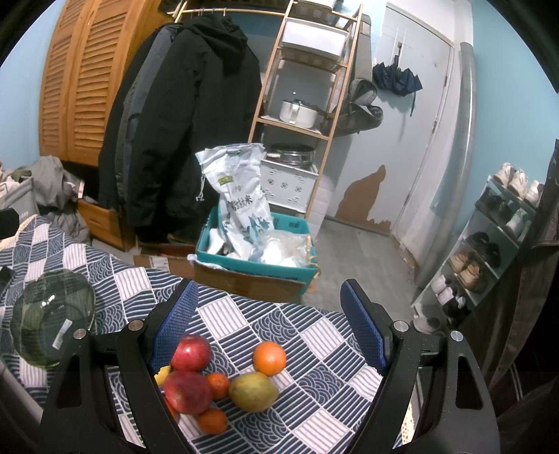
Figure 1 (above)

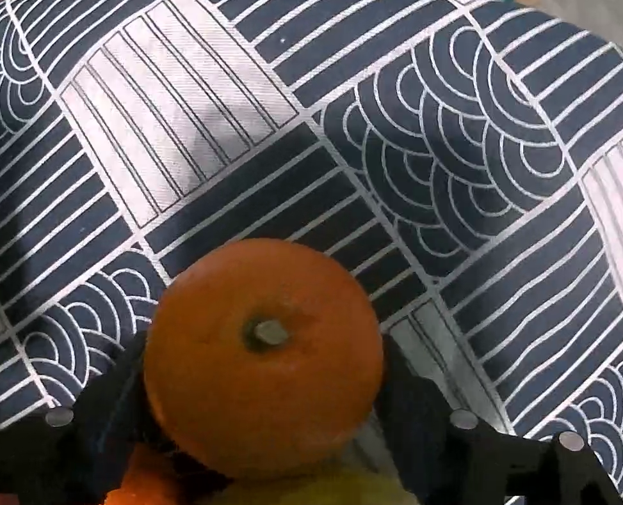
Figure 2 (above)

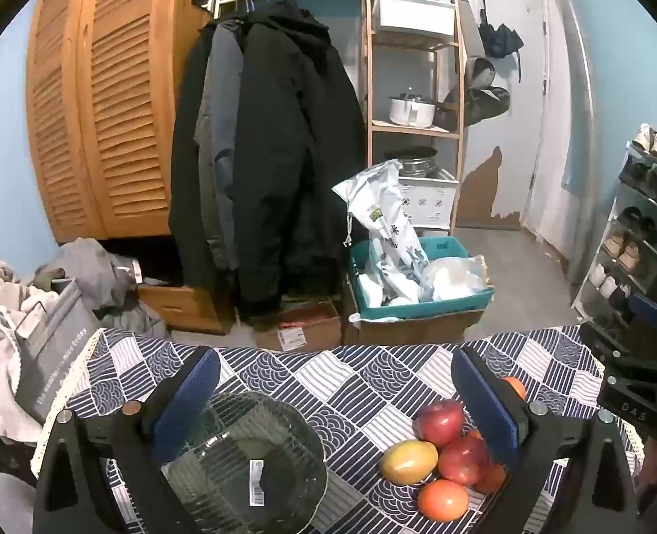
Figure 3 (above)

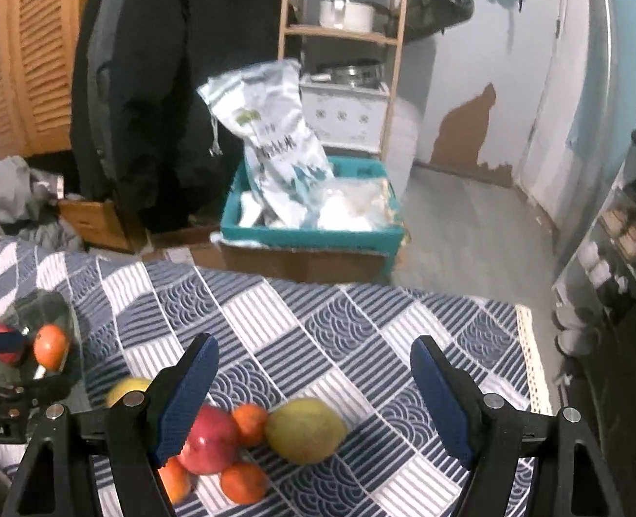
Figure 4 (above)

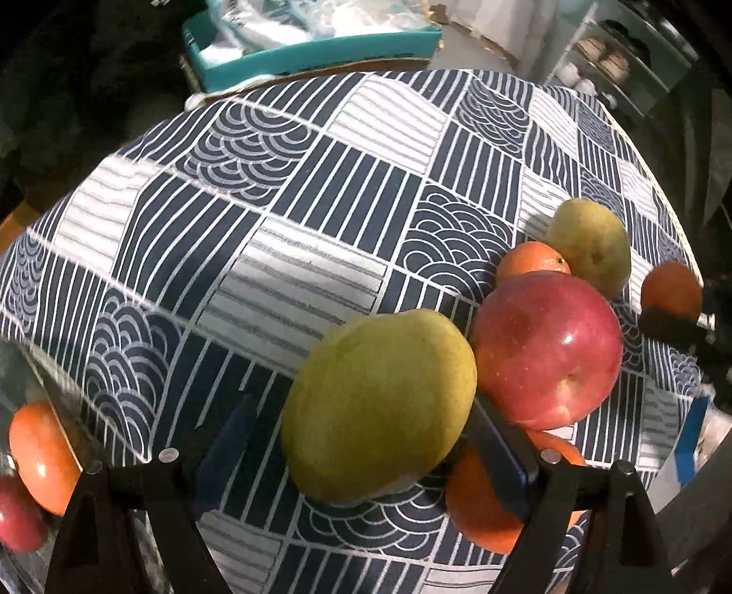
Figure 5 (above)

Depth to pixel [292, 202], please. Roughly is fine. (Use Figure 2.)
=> Pixel [292, 202] sits 133 millimeters from the camera.
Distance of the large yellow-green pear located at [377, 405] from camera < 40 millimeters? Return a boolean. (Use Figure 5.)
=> False
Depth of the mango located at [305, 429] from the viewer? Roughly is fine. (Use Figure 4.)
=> The camera is separated from the mango located at [305, 429] by 241 millimeters.
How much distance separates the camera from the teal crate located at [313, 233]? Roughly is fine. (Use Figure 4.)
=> The camera sees the teal crate located at [313, 233] at a depth of 545 millimeters.
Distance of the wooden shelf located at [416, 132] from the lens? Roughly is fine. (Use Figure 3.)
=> The camera is separated from the wooden shelf located at [416, 132] by 741 millimeters.
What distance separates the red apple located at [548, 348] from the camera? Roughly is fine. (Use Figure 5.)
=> The range from the camera to the red apple located at [548, 348] is 94 millimeters.
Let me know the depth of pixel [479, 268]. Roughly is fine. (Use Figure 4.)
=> From the lens, pixel [479, 268] is about 1044 millimeters away.
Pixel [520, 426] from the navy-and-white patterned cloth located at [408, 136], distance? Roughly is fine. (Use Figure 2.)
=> The segment joining pixel [520, 426] and the navy-and-white patterned cloth located at [408, 136] has a length of 115 millimeters.
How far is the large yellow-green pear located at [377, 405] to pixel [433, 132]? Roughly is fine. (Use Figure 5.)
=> Taking depth into account, the large yellow-green pear located at [377, 405] and pixel [433, 132] are 201 millimeters apart.
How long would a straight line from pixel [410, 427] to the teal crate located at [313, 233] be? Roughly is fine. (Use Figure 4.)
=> Pixel [410, 427] and the teal crate located at [313, 233] sit about 365 millimeters from each other.
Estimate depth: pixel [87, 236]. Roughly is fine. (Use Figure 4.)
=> The distance between the lens and pixel [87, 236] is 882 millimeters.
